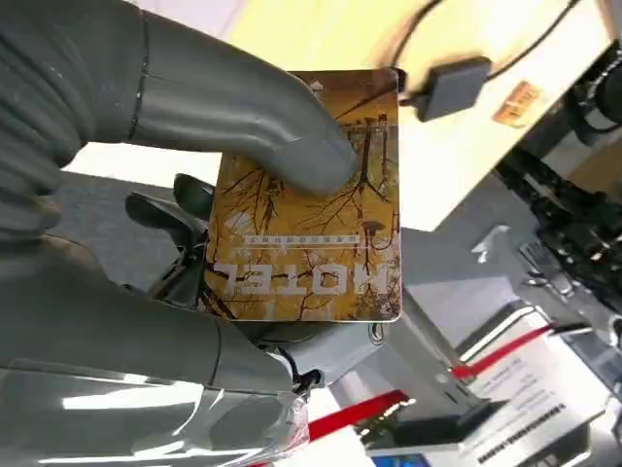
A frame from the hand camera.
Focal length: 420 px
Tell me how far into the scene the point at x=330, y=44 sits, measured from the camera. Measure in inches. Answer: 11.5in from the camera.
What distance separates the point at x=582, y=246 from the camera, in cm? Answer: 178.2cm from the camera.
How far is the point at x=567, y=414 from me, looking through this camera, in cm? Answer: I'd estimate 640.3cm.
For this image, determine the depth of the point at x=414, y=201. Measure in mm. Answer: Maybe 536mm.
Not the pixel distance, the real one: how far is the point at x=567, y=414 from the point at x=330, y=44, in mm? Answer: About 7993mm.
